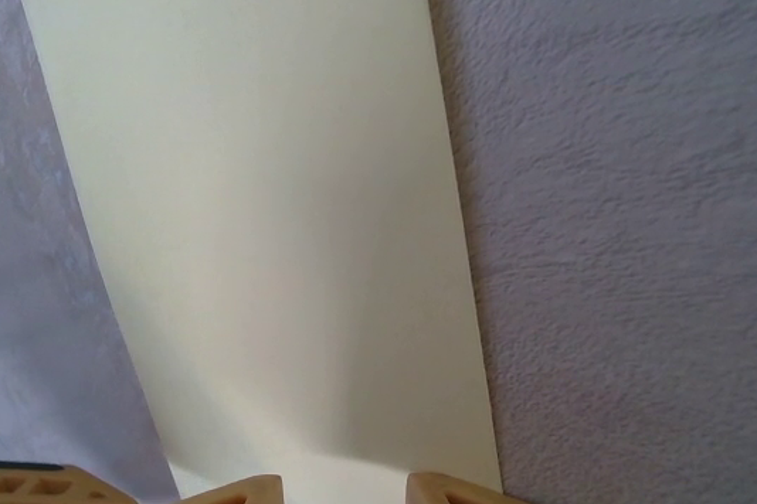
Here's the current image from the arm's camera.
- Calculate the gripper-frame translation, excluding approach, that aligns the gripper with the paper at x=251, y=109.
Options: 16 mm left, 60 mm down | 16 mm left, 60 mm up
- 16 mm left, 60 mm up
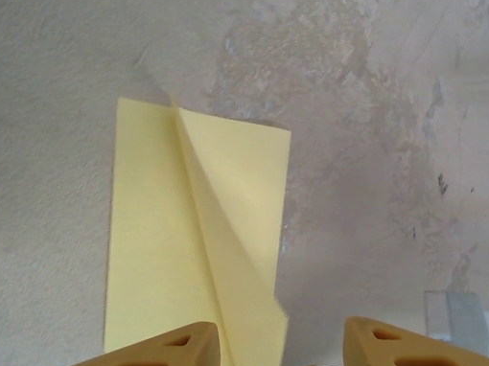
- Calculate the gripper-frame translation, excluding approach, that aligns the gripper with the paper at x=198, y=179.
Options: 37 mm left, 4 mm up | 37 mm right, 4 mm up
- 37 mm left, 4 mm up
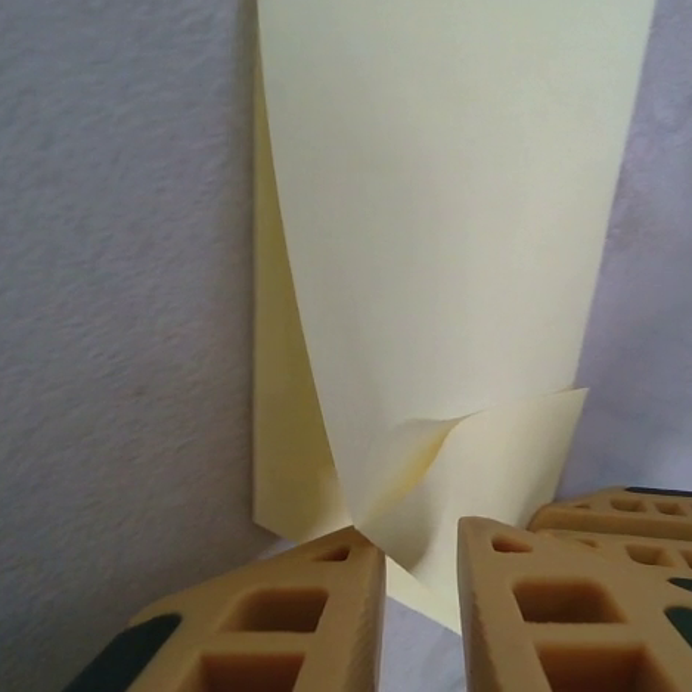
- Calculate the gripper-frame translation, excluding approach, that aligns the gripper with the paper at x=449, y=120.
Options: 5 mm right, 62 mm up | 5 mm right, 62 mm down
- 5 mm right, 62 mm up
